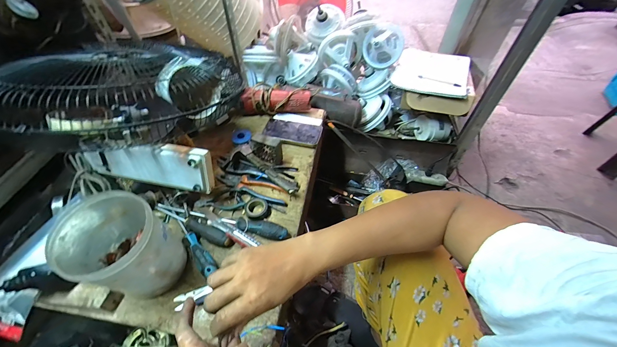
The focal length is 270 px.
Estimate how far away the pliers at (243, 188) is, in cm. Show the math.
Edge pixels: (216, 178), (287, 204)
True span across the line of sight ≈ 18.2 cm
Span in the image = √((287 − 216)² + (204 − 178)²) = 76 px
Distance = focal length × true span / span in the image = 270 × 18.2 / 76 = 64.7 cm
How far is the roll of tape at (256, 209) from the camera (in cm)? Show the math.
Edge pixels: (244, 209), (270, 209)
True span across the line of sight ≈ 6.0 cm
Span in the image = 270 − 244 = 26 px
Distance = focal length × true span / span in the image = 270 × 6.0 / 26 = 62.3 cm
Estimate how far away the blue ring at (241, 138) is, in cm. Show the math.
Edge pixels: (231, 137), (251, 137)
True span across the line of sight ≈ 5.4 cm
Span in the image = 251 − 231 = 20 px
Distance = focal length × true span / span in the image = 270 × 5.4 / 20 = 72.9 cm
